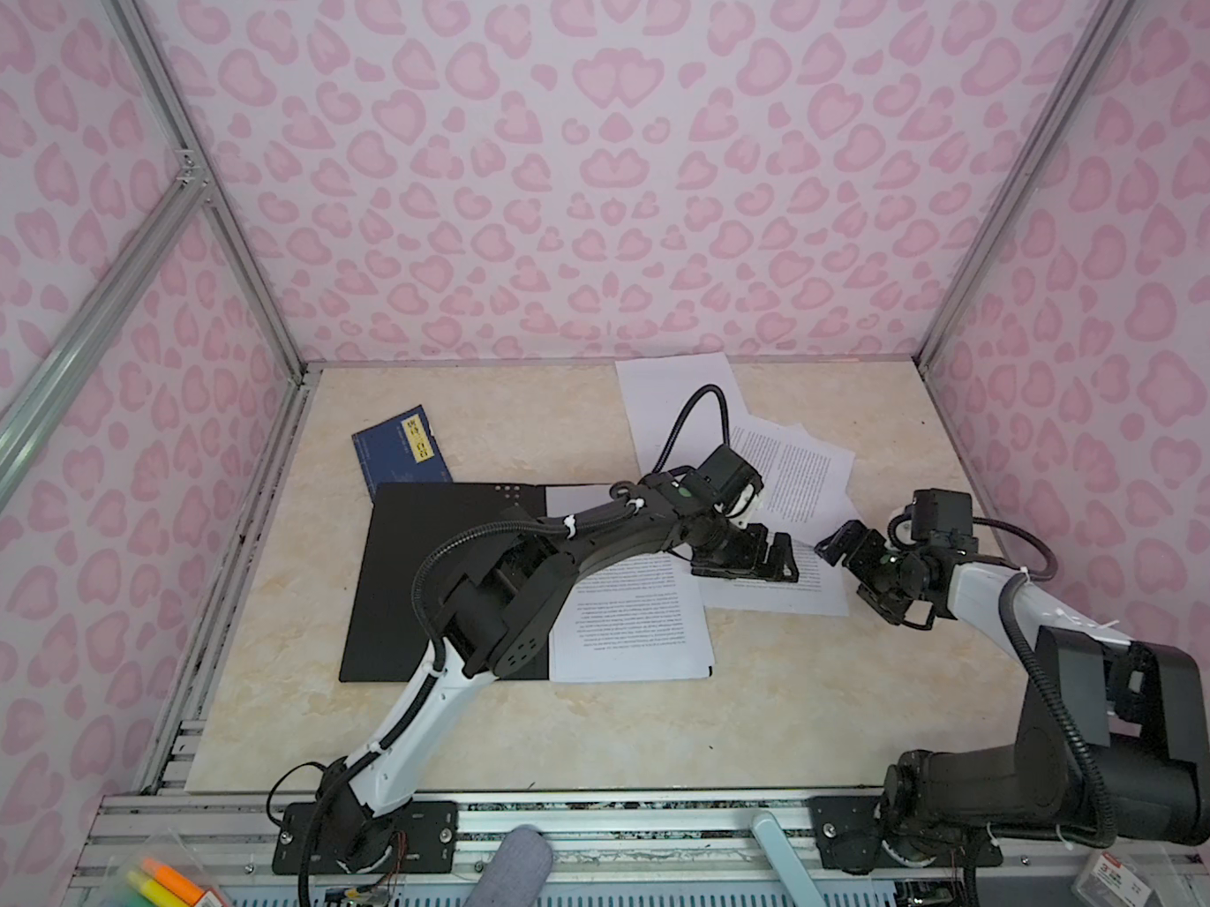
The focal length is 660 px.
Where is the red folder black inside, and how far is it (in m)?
(406, 509), 1.042 m
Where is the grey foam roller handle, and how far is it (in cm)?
(517, 874), 69.8 cm
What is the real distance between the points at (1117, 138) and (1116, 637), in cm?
68.4
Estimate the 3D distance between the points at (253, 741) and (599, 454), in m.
0.63
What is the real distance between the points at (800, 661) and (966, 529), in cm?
28.6
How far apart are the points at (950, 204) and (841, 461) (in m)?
0.43
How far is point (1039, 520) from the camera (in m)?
0.99
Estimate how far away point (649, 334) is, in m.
1.22
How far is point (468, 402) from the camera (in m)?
1.18
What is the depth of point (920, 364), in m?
1.24
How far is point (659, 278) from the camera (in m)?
1.13
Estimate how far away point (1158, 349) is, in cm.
78.0
